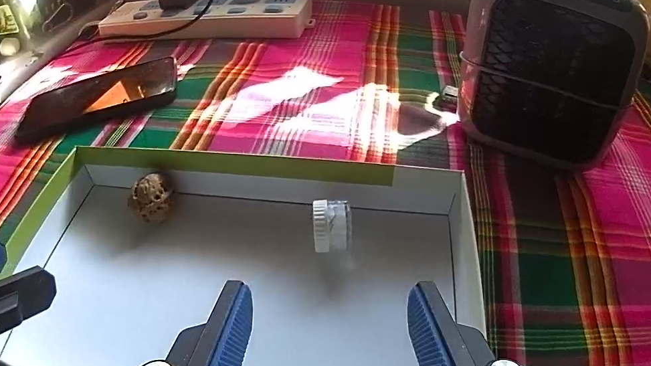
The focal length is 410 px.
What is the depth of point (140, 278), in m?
0.20
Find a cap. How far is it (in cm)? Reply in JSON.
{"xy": [331, 226], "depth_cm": 19.9}
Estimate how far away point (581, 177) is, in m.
0.26
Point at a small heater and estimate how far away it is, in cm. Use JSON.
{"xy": [554, 81], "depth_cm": 21.5}
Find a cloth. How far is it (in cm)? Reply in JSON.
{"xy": [631, 275], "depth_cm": 19.7}
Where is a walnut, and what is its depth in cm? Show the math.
Position in the image: (152, 196)
Edge pixels: (151, 172), (151, 222)
Apparent size = 222 − 172 = 50 px
Physical size ≈ 2.8 cm
Distance = focal length × physical size / apparent size = 410 × 2.8 / 50 = 23.0 cm
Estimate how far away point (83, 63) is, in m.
0.40
